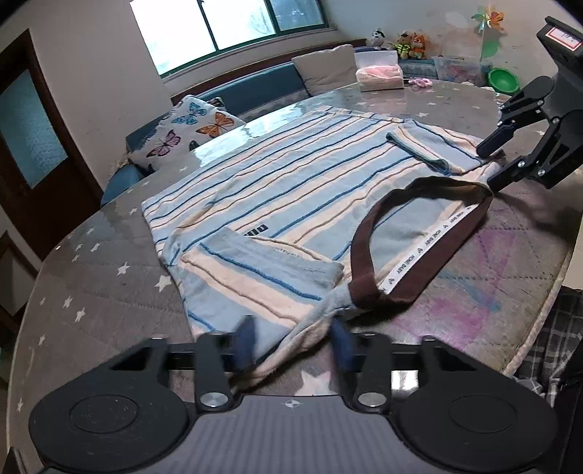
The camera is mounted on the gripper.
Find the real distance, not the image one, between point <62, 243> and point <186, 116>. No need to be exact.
48 inches
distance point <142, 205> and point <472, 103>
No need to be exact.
27 inches
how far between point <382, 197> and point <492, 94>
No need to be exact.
23 inches
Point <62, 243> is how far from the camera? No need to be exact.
19 inches
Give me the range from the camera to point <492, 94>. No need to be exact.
18 inches
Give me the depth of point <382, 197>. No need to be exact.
10 inches
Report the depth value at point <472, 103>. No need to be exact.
16 inches
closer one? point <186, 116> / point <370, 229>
point <370, 229>
